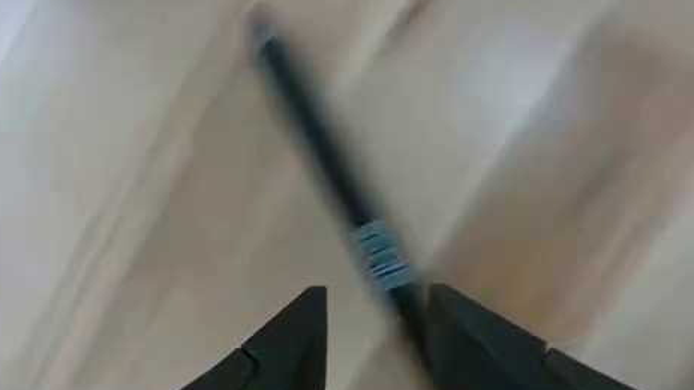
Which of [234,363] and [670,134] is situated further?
[670,134]

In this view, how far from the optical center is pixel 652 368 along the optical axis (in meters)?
0.126

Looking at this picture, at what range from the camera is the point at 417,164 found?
130 mm

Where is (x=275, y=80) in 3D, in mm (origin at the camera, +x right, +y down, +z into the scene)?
(-19, -31, 133)

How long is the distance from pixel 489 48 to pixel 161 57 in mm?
88

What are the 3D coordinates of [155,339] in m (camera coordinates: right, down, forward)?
(-0.055, 0.041, 0.135)

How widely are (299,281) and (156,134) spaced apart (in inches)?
2.24

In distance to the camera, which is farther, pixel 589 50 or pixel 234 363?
pixel 589 50

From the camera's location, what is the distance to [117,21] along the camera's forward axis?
0.136 metres

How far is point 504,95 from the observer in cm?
12.9

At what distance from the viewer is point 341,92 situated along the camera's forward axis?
132 millimetres

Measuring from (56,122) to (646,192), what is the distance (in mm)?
162

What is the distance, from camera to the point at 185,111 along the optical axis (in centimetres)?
13.5

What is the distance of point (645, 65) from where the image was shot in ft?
0.413

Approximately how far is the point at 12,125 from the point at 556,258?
15.6cm

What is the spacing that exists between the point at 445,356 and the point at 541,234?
0.055m

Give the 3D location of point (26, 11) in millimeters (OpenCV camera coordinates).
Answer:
(-91, -52, 138)

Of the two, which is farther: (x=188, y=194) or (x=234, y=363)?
(x=188, y=194)

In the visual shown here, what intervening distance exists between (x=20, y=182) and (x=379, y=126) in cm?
10.4

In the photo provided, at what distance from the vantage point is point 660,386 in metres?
0.125

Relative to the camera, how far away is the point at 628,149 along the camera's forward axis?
0.126 metres
